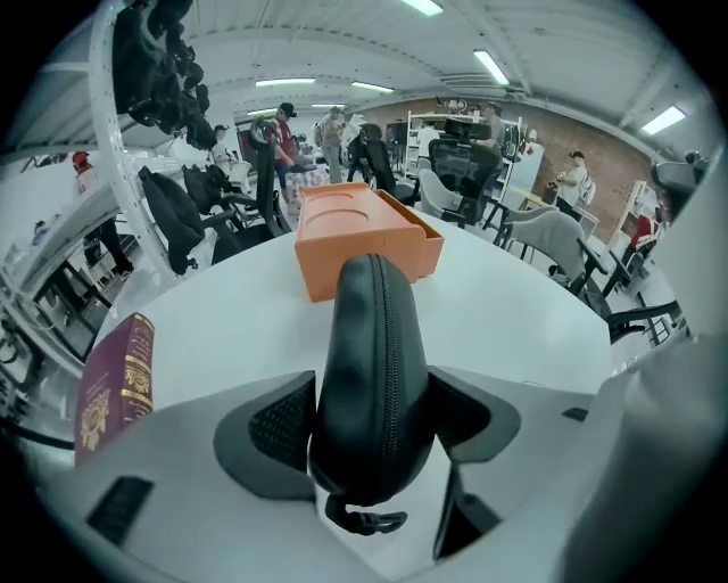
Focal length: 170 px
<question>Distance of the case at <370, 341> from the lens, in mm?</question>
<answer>97 mm</answer>
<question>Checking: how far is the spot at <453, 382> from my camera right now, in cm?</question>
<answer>7.9 cm</answer>
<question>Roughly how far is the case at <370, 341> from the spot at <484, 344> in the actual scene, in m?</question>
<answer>0.151 m</answer>
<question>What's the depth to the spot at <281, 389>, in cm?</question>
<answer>7.5 cm</answer>
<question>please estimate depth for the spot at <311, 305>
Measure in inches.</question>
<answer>8.3 in</answer>
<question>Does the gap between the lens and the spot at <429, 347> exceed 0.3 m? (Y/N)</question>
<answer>N</answer>
